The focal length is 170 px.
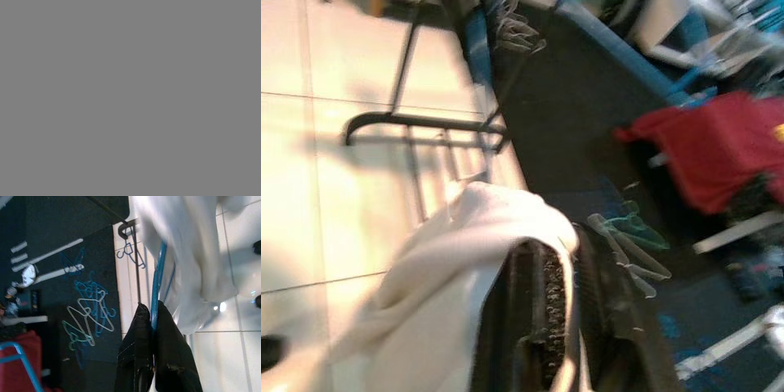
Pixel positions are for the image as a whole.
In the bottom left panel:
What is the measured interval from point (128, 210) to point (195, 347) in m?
0.936

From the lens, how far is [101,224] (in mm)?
1172

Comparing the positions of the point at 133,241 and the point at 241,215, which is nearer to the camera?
the point at 241,215

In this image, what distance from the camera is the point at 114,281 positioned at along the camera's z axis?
42.76 inches

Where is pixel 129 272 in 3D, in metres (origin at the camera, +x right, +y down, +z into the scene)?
(-0.012, -0.135, 1.042)

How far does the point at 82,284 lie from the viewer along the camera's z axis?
1.222 m

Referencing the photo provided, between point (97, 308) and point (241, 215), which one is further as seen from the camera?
point (97, 308)

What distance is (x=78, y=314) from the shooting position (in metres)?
1.223

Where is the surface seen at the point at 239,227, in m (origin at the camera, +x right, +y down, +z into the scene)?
(0.524, -0.321, 0.797)

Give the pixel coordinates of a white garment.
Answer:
(191,249)

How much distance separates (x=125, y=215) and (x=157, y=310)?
1157 millimetres

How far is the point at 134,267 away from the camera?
1027mm

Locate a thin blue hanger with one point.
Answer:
(157, 277)

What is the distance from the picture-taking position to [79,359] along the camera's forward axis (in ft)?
3.914

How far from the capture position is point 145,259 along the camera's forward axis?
3.270ft

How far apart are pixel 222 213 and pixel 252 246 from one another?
0.230 meters

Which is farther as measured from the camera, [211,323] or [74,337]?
[74,337]

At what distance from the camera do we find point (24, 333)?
1.067m

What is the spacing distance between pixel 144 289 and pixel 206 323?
0.388 metres
